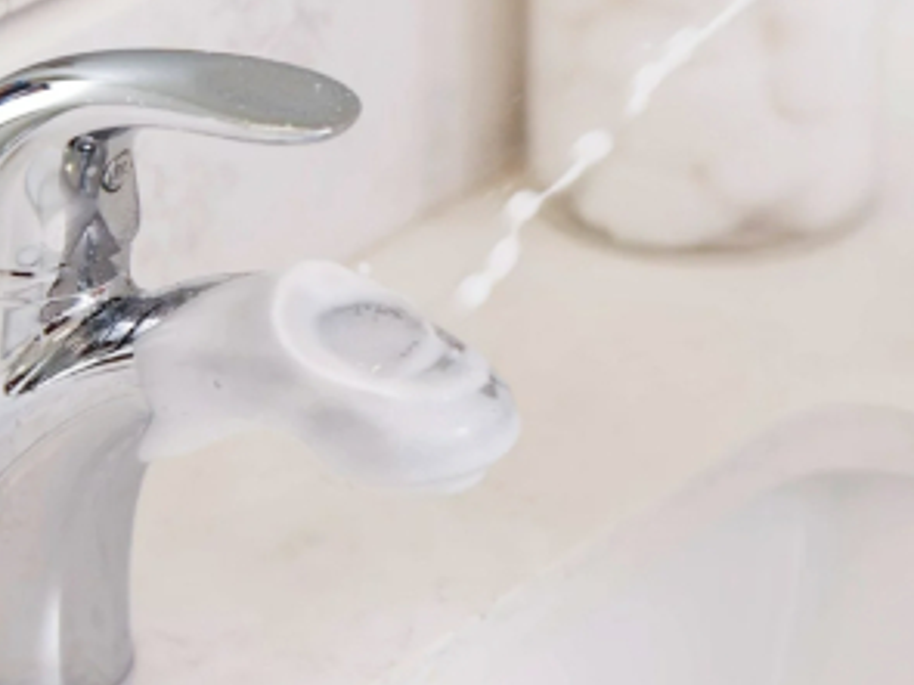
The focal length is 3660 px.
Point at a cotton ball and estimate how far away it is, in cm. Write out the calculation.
Pixel: (652, 203)
Endpoints: (577, 187), (742, 221)
Size in pixels = √((742 − 577)² + (221 − 187)²) = 168 px
Real size ≈ 4.5 cm
Distance from the camera = focal length × real size ÷ size in pixels = 3660 × 4.5 ÷ 168 = 98.0 cm
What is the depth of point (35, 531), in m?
0.772
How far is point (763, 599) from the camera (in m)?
0.930
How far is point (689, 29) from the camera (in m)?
0.952
